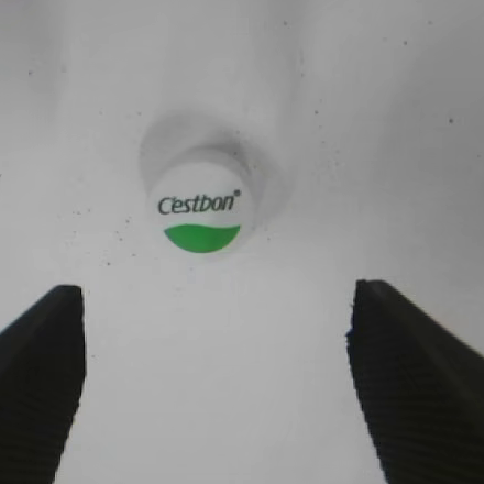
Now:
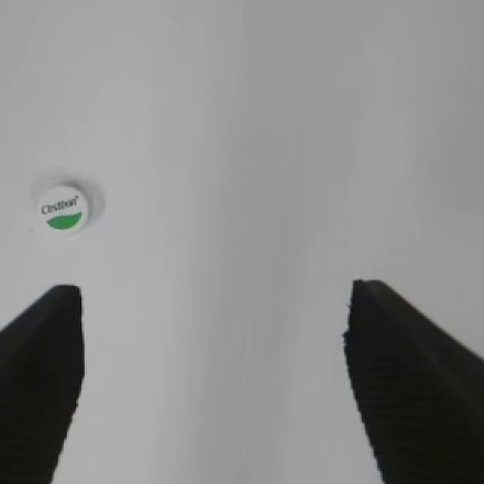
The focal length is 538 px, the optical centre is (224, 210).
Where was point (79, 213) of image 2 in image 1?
[239, 224]
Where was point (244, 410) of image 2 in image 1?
out of view
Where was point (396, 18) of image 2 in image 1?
out of view
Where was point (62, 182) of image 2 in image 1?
[210, 133]
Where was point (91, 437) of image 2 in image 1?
out of view
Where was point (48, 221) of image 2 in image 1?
[167, 228]
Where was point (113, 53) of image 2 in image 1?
out of view
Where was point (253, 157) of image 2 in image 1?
out of view
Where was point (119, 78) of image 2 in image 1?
out of view
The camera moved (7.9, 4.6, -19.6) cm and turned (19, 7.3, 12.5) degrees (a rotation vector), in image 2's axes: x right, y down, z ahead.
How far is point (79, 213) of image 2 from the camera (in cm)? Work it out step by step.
Match in image 1: (239, 224)
Lens distortion: small
Without the rotation = (239, 224) rotated by (-19, -7.3, -12.5) degrees = (192, 414)
Shift in y = 414 − 213 = 201 px
Pixels from centre = 414 − 210 = 204 px
Depth = (focal length × move down − pixels from centre × move ahead) ÷ shift = (538 × 4.6 − 204 × (-19.6)) ÷ 201 = (2474.8 − (-3998.4)) ÷ 201 = 6473.2 ÷ 201 = 32.2 cm
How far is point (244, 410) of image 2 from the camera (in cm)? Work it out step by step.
Match in image 1: out of view, so can't triangulate
Depth ≈ 34.0 cm
